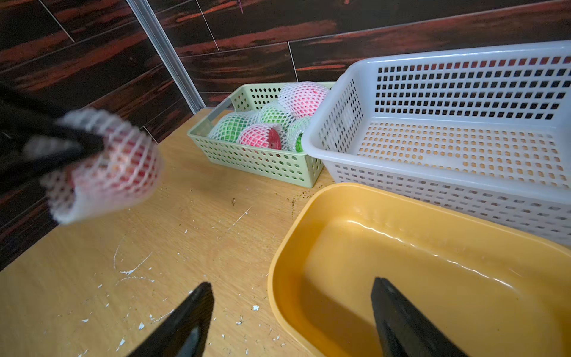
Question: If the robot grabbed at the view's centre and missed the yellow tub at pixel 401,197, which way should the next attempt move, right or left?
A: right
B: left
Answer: A

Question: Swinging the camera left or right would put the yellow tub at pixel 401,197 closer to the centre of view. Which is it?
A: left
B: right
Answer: B

